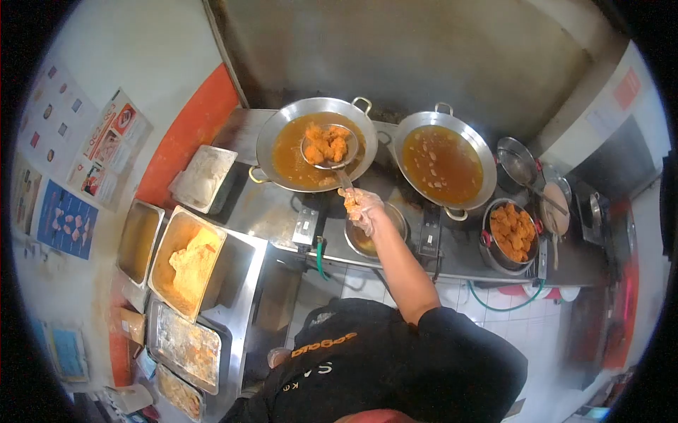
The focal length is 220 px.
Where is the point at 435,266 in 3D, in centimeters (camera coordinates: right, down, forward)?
(38.9, 25.9, 85.3)

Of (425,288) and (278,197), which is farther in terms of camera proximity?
(278,197)

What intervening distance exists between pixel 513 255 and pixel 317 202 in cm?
92.0

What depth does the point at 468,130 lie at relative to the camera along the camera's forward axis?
2.741 feet

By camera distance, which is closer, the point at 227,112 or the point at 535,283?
the point at 535,283

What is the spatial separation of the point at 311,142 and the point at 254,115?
661 mm

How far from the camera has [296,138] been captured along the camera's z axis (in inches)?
34.39

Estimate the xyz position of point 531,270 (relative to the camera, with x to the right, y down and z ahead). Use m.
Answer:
(1.028, 0.356, 0.827)

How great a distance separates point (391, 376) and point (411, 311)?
21.6cm

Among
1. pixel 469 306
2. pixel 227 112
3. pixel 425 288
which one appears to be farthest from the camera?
pixel 469 306

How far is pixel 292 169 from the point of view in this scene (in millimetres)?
805

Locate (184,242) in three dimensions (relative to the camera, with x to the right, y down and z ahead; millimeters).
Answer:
(-610, 139, 653)

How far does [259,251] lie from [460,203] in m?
0.77

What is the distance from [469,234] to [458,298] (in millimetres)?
841

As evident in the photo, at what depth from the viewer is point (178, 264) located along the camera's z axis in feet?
1.89

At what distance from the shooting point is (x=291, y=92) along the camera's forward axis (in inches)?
49.37

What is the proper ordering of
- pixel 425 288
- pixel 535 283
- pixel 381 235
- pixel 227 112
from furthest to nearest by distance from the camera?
1. pixel 227 112
2. pixel 535 283
3. pixel 381 235
4. pixel 425 288

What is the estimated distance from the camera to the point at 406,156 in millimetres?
836

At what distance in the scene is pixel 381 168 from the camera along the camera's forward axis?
3.506 ft

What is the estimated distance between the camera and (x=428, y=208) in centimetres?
93.3

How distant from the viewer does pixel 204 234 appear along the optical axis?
70.8 cm

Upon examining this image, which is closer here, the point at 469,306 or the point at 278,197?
the point at 278,197

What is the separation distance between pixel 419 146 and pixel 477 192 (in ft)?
1.03
